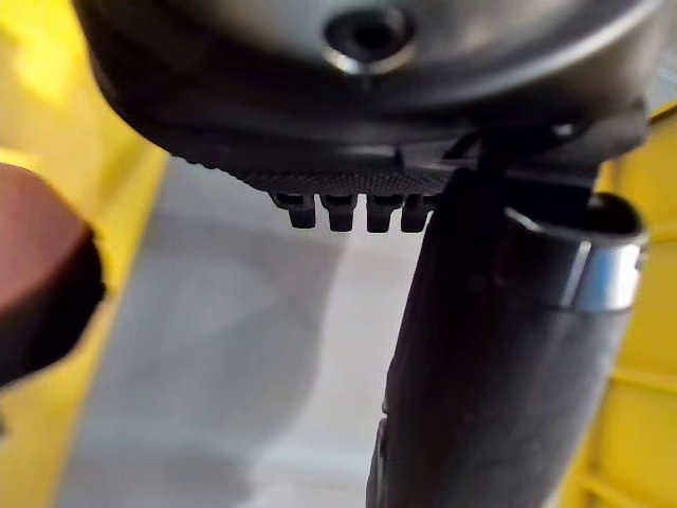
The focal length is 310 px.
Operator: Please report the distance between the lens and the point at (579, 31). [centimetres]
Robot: Seen from the camera, the point at (579, 31) lies at a depth of 4.3 centimetres.
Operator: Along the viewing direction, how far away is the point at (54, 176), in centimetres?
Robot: The range from the camera to the point at (54, 176) is 22.1 centimetres.
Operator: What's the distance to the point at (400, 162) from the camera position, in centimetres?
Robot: The point at (400, 162) lies at roughly 6.0 centimetres from the camera.
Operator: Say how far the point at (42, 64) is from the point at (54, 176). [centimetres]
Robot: The distance from the point at (42, 64) to the point at (54, 176) is 7.3 centimetres.
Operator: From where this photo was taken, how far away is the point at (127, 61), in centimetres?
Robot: Relative to the camera, the point at (127, 61) sits at a depth of 4.6 centimetres.
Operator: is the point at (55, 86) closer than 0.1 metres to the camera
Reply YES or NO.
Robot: NO
